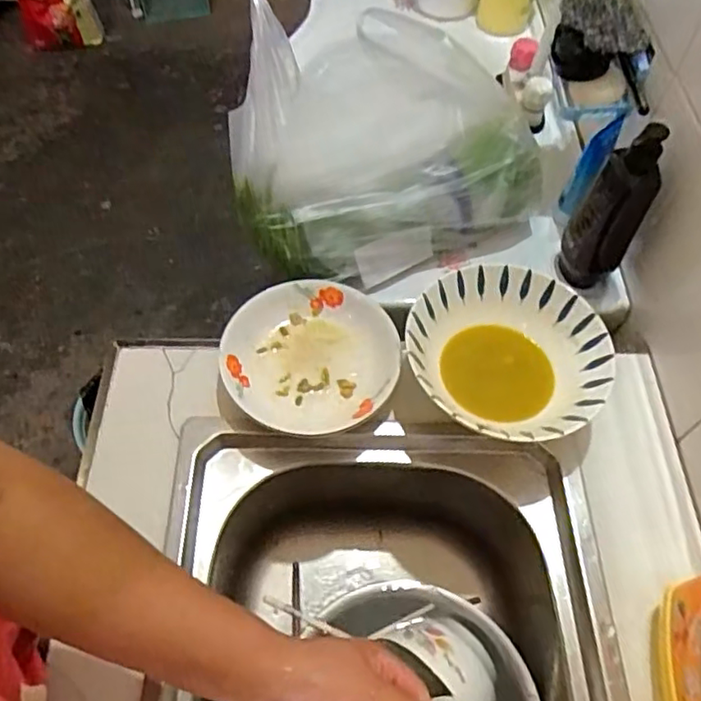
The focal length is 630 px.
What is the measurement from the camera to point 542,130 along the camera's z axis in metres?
0.96

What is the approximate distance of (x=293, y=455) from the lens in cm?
66.5

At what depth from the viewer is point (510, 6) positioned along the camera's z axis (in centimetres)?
105.0

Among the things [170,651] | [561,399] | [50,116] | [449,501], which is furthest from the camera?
[50,116]

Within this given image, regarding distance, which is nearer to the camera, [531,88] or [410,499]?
[410,499]

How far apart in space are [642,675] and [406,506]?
0.29 metres

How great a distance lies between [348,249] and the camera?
74.5 centimetres

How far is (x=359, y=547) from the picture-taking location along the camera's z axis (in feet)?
2.50

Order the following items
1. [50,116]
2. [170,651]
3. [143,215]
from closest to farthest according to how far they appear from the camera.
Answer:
[170,651] < [143,215] < [50,116]

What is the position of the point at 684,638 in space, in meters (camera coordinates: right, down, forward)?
(0.260, 0.224, 0.514)

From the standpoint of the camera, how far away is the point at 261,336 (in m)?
0.69

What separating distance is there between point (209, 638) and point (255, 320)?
374 mm

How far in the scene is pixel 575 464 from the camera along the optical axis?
645 mm

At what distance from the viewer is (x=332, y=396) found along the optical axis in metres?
0.67

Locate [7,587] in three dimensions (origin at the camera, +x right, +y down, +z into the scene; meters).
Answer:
(-0.196, 0.135, 0.356)

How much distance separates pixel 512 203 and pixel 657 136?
0.19 m

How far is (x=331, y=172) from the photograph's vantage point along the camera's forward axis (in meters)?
0.74

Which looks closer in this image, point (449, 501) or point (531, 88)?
point (449, 501)

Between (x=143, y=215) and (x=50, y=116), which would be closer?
(x=143, y=215)

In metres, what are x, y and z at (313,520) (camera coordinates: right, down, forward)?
(-0.044, 0.202, 0.757)

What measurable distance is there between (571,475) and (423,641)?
21.6 centimetres

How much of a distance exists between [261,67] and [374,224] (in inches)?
8.60

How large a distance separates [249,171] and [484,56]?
66.3 cm
